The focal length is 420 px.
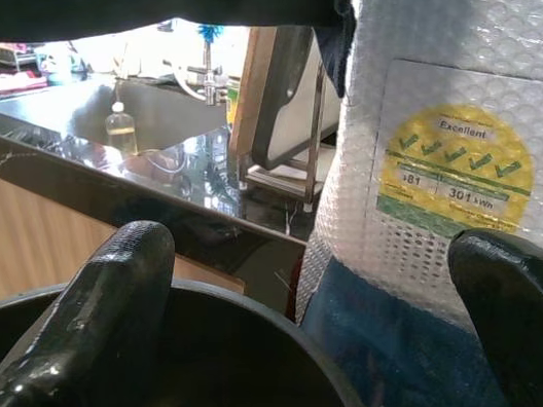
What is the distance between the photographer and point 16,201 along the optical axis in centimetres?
85.1

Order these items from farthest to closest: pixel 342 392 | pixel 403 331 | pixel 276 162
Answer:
pixel 276 162
pixel 403 331
pixel 342 392

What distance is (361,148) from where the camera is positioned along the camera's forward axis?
270 mm

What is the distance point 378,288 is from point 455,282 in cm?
23.0

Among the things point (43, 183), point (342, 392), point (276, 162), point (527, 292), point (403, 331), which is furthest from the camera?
point (43, 183)

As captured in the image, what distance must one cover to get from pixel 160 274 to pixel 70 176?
71.7 centimetres

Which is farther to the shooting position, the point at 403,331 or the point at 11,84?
the point at 11,84

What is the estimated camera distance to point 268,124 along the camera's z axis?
1.497ft

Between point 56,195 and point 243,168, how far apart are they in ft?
1.33

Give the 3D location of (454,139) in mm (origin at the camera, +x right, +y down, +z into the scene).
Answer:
(101, -36, 229)

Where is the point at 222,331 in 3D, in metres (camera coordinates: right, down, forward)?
(-0.035, 0.091, 0.296)

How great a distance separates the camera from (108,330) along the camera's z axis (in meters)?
0.06

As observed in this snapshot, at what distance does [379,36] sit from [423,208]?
10.7cm

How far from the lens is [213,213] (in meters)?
0.56

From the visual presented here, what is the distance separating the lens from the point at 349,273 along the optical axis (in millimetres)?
349

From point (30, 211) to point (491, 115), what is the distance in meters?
0.87

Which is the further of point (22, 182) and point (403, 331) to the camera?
point (22, 182)

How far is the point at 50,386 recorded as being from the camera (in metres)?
0.06

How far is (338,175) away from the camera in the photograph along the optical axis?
11.66 inches

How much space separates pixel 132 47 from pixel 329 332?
42.97 inches

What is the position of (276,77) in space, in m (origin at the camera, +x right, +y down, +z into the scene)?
(0.004, -0.132, 0.432)

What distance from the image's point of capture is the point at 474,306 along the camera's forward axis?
91mm

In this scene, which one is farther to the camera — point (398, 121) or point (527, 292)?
point (398, 121)
